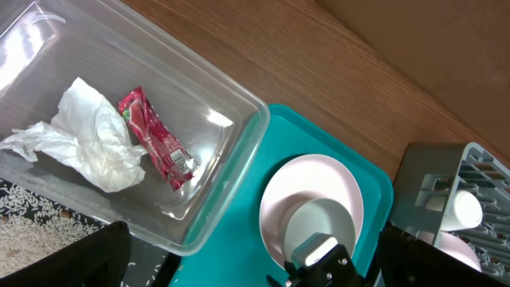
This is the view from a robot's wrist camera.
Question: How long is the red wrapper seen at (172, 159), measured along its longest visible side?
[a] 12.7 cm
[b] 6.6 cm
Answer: [a]

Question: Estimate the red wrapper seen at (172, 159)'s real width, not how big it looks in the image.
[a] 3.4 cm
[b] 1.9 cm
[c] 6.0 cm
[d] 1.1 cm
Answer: [a]

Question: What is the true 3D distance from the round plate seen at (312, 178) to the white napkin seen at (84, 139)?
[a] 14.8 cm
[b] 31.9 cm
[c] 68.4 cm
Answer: [b]

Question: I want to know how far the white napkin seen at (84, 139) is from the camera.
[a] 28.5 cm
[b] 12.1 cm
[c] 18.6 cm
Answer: [a]

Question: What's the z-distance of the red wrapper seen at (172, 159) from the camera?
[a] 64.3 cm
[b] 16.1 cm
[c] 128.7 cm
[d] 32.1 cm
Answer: [d]

